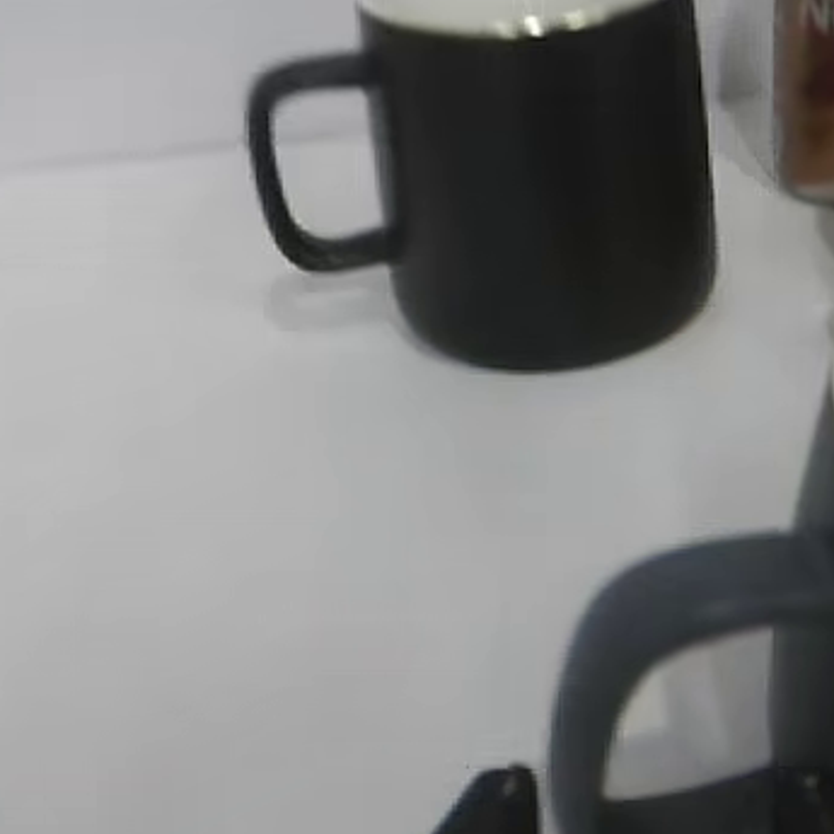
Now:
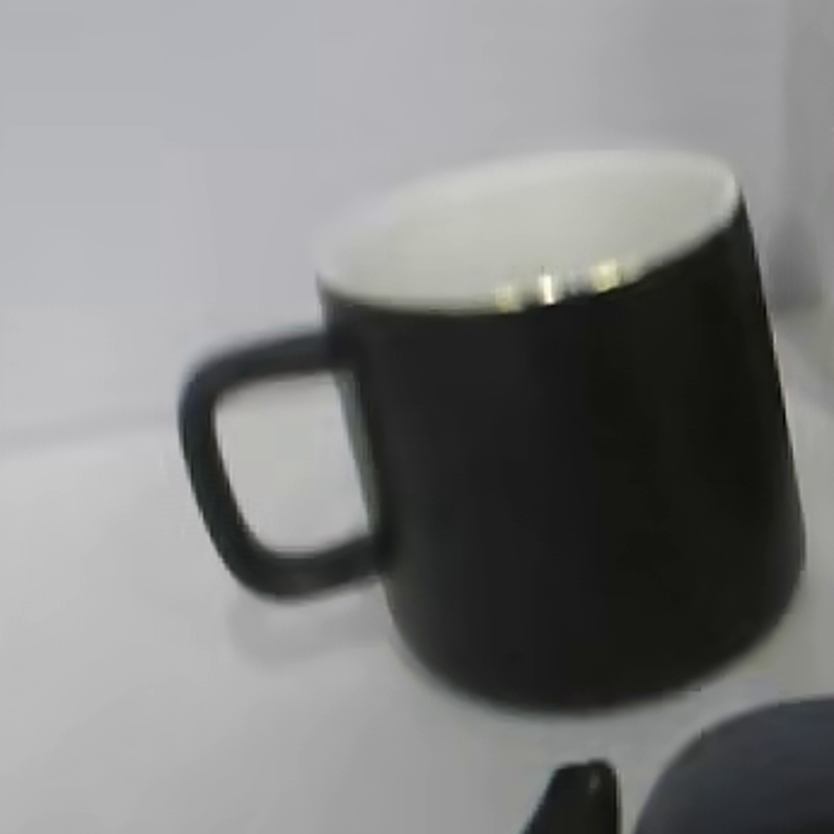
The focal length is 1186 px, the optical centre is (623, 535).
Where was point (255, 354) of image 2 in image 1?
[304, 71]
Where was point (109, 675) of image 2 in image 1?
[170, 336]
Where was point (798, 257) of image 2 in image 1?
[745, 49]
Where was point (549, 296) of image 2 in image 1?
[536, 29]
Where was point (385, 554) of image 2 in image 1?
[397, 246]
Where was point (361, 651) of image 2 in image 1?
[370, 328]
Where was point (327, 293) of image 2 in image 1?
[365, 17]
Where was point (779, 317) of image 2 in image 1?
[724, 98]
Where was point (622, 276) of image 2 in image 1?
[590, 20]
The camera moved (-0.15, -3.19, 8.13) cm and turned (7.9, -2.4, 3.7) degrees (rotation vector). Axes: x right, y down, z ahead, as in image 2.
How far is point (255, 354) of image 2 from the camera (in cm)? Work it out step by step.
Same point in image 1: (304, 71)
Lens distortion: small
Corrected for the turn = (304, 71) rotated by (-7.9, 2.4, -3.7) degrees = (346, 273)
Parallax in x = 346 − 255 = 91 px
Pixels from centre = 346 − 623 = -277 px
Depth = (focal length × move right − pixels from centre × move ahead) / parallax = (1186 × (-0.15) − (-277) × 8.13) / 91 = (-177.9 − (-2252.01)) / 91 = 2074.11 / 91 = 22.8 cm
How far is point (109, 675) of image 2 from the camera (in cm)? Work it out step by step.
Same point in image 1: (170, 336)
Lens distortion: small
Corrected for the turn = (170, 336) rotated by (-7.9, 2.4, -3.7) degrees = (225, 530)
Parallax in y = 530 − 675 = -145 px
Pixels from centre = 530 − 535 = -5 px
Depth = (focal length × move down − pixels from centre × move ahead) / parallax = (1186 × (-3.19) − (-5) × 8.13) / (-145) = (-3783.34 − (-40.65)) / (-145) = -3742.69 / (-145) = 25.8 cm
